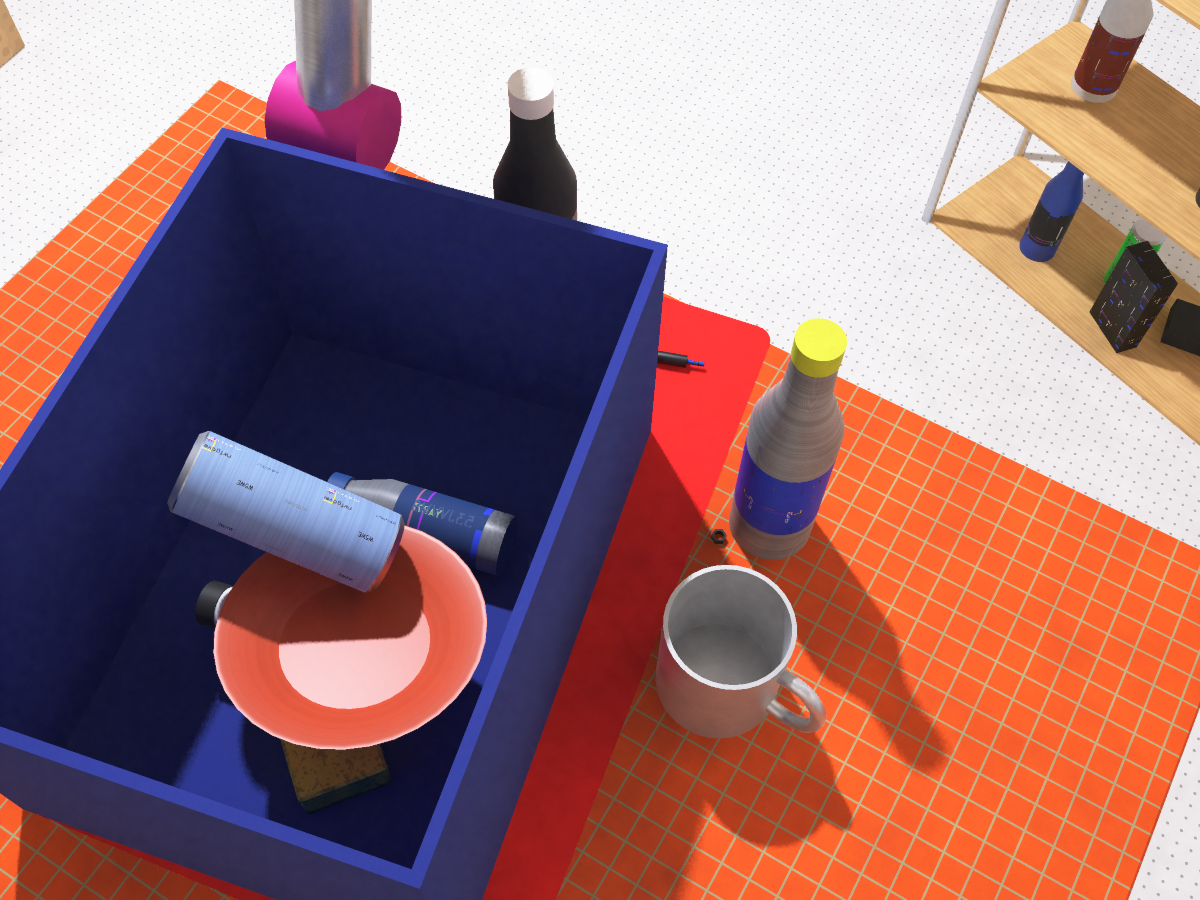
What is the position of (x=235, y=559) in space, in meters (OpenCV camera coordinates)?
(-0.259, 0.078, 0.915)

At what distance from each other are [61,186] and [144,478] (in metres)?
1.564

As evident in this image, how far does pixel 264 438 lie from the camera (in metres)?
0.966

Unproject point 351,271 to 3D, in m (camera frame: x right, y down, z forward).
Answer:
(-0.176, -0.126, 0.912)

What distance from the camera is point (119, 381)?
2.570ft

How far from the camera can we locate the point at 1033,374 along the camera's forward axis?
2.035 m

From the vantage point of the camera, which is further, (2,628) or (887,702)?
(887,702)

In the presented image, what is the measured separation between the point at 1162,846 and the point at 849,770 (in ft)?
3.408

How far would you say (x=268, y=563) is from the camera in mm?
812

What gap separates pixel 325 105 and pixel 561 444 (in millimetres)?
296

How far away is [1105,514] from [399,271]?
54.0cm

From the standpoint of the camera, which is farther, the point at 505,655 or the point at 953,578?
the point at 953,578

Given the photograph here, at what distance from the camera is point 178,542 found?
92.2 centimetres

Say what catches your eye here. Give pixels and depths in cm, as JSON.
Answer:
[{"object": "plate", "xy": [350, 646], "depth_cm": 79.3}, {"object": "plug", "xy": [676, 359], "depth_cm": 99.9}]

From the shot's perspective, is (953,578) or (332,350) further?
(332,350)

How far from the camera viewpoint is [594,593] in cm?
90.9

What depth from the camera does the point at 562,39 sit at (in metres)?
2.400

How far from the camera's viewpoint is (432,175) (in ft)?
7.308
